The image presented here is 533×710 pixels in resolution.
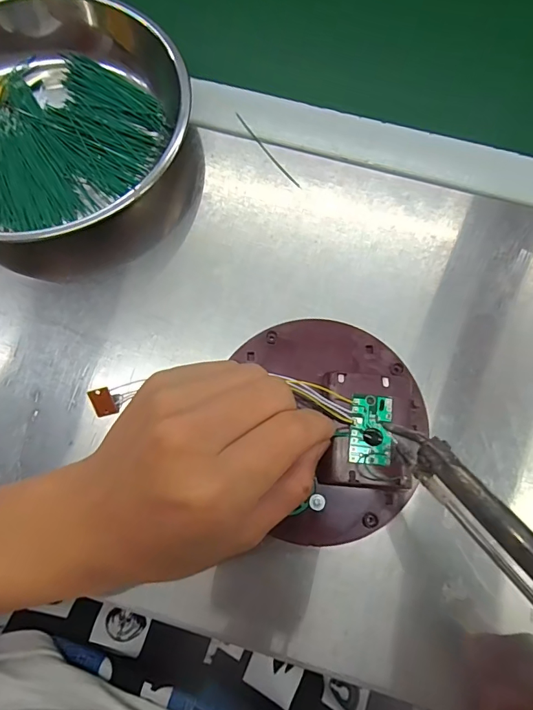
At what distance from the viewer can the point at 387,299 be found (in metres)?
0.272

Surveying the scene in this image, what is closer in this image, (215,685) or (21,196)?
(21,196)

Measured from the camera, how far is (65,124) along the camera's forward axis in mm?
297

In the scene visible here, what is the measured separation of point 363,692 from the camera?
1.139 ft

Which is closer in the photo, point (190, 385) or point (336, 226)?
point (190, 385)

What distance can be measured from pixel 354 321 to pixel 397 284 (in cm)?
3.7

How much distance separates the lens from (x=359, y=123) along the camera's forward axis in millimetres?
307

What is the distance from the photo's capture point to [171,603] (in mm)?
454

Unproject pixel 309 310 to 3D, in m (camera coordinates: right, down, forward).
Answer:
(0.026, -0.027, 0.269)

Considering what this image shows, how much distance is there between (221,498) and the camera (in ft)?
0.527

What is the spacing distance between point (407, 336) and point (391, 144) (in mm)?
139

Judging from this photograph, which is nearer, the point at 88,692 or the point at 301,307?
the point at 301,307

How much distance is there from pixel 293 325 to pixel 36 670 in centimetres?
29.8

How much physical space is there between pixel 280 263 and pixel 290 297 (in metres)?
0.024

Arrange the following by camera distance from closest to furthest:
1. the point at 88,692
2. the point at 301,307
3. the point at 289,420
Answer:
the point at 289,420 < the point at 301,307 < the point at 88,692

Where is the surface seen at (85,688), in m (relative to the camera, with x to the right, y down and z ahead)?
(-0.124, 0.227, 0.302)

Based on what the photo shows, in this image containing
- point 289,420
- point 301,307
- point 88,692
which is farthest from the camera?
point 88,692

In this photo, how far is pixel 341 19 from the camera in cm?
74.0

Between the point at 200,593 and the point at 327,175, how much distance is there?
429 mm

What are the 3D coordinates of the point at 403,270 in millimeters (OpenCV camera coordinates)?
(86, -53, 278)

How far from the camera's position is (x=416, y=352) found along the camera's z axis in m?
0.264

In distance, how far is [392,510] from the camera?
0.235m

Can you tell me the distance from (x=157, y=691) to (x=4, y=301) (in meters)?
0.277
